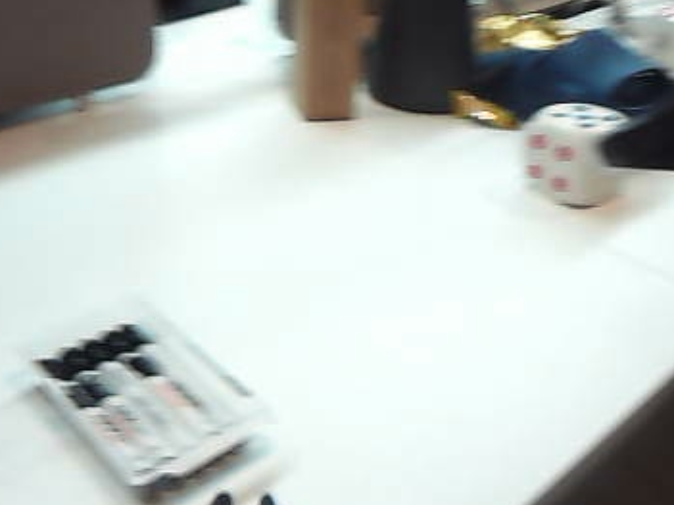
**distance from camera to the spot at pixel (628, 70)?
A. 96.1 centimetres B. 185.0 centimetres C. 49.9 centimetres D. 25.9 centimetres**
A.

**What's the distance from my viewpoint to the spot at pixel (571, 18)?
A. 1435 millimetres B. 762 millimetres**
A.

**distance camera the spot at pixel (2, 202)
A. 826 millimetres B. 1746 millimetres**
A.

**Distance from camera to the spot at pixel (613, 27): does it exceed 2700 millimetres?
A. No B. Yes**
A.

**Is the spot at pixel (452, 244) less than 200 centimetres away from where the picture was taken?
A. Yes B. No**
A.

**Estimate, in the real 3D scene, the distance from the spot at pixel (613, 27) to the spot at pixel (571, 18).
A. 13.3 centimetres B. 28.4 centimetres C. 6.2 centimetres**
A.

